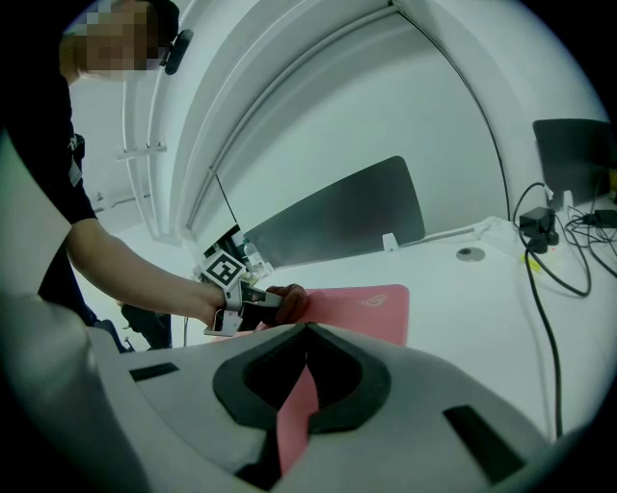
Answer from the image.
Which sits closer to the camera, the spot at pixel (x=188, y=169) or the spot at pixel (x=284, y=317), in this frame? Answer in JSON.
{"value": "spot at pixel (x=284, y=317)"}
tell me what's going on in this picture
a person in a dark top is leaning over a white desk with a hand at a pink mat, seen from a gripper's fisheye camera.
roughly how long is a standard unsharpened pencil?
about 19 cm
What distance separates the point @ (x=288, y=302) from the camera? Give it in cm. Answer in JSON.
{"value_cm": 31.7}
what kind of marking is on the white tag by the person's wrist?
it has a black and white square pattern, like a fiducial marker.
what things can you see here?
there's a person with a device on their wrist, a pink mat, a white desk, dark panels, a clear bottle, some black cables and the gripper's jaws.
